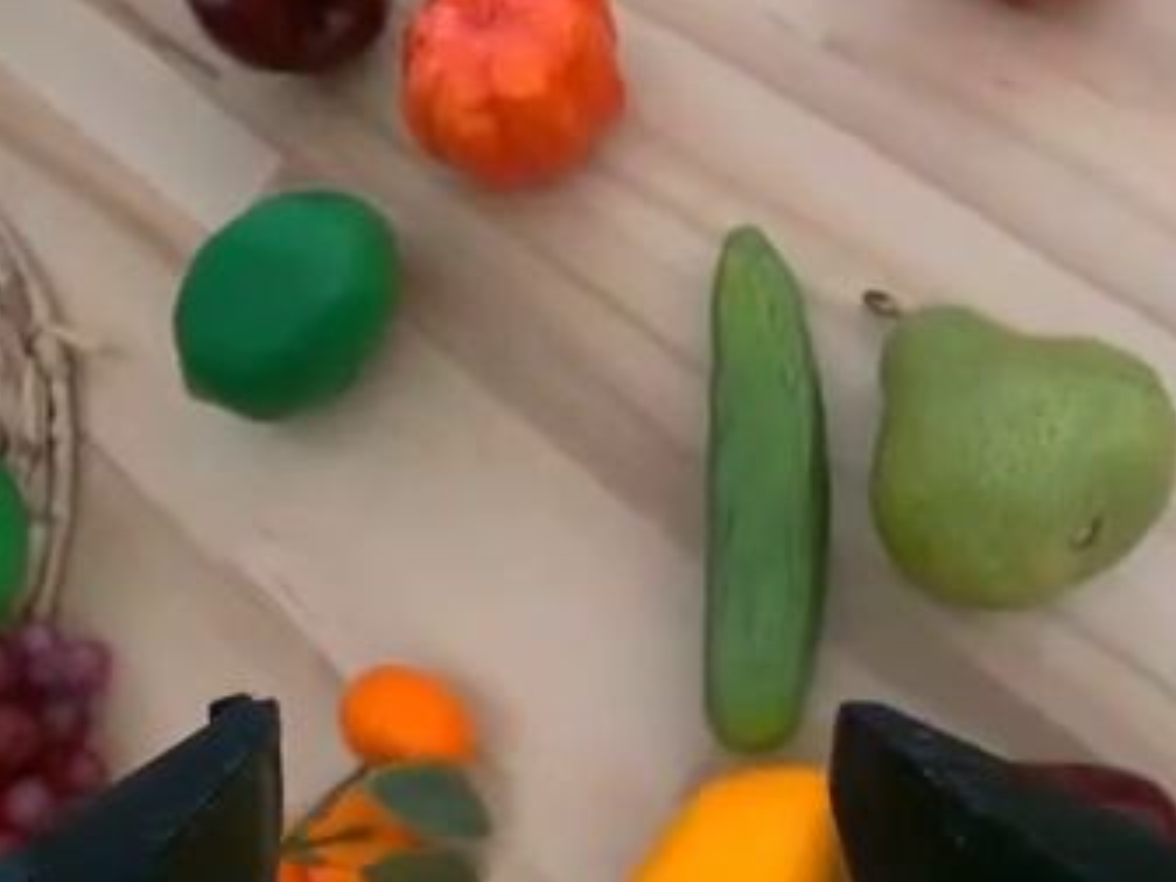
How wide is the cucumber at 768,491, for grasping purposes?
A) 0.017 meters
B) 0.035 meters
B
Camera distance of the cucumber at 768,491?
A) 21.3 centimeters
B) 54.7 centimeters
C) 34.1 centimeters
C
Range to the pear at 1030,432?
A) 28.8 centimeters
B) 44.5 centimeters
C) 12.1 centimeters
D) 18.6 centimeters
A
